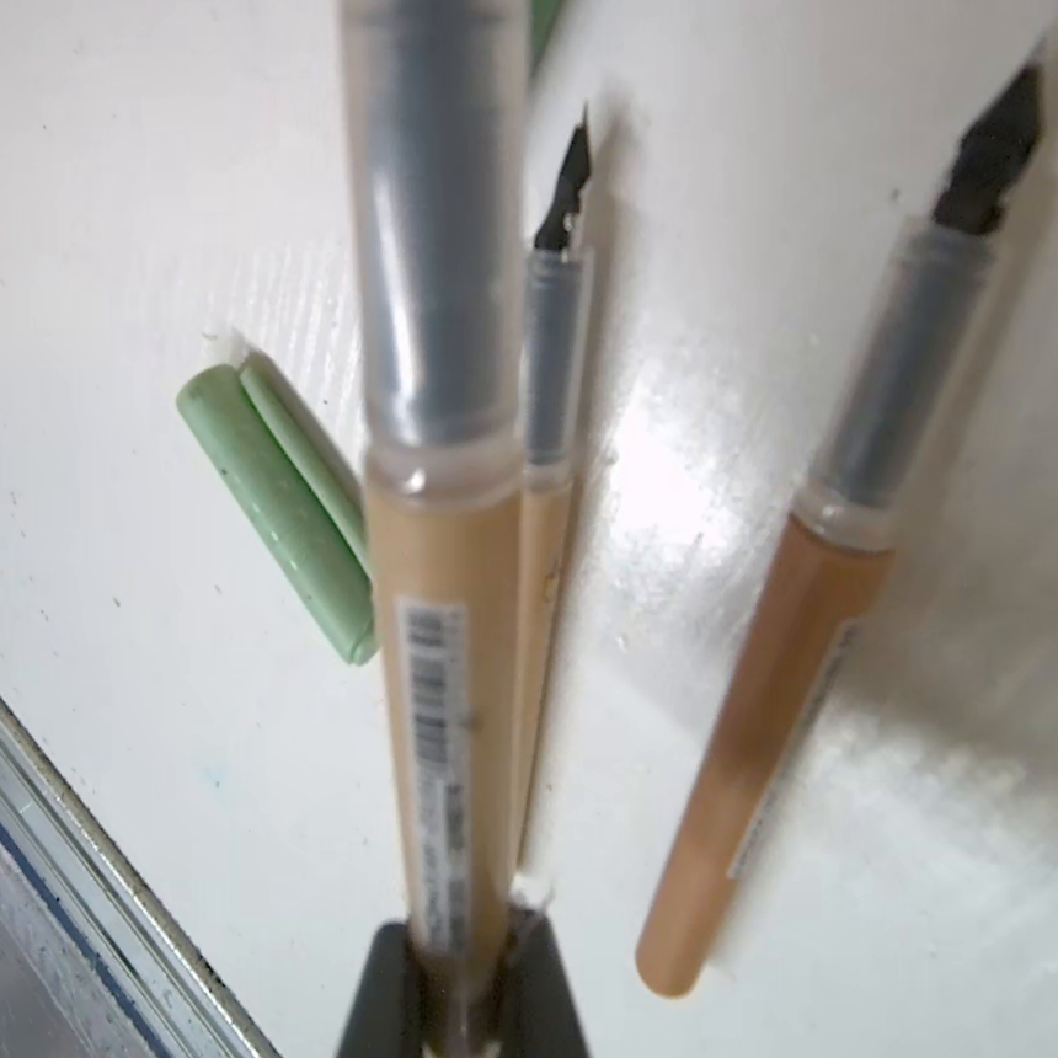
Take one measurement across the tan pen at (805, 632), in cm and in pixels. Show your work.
True size ~ 12.0 cm
Endpoints: (673, 995), (1005, 88)
Size in pixels = sqrt((1005 - 673)**2 + (995 - 88)**2) = 966 px
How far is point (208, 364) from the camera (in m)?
0.165
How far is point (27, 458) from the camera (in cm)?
22.9
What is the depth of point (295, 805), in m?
0.196
